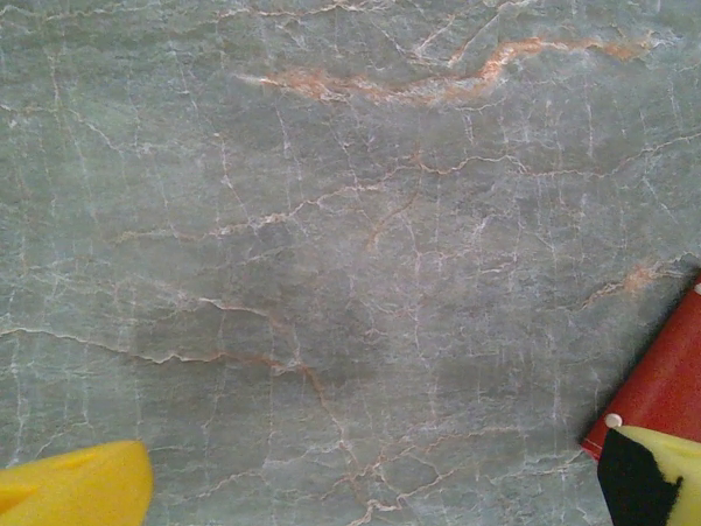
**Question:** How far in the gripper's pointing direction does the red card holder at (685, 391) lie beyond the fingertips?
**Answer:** I'd say 8.8cm.

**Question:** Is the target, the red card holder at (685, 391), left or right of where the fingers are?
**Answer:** Right, I think.

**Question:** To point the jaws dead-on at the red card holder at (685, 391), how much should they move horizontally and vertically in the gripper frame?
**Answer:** You'd move 13.4cm to the right and 5.6cm down.

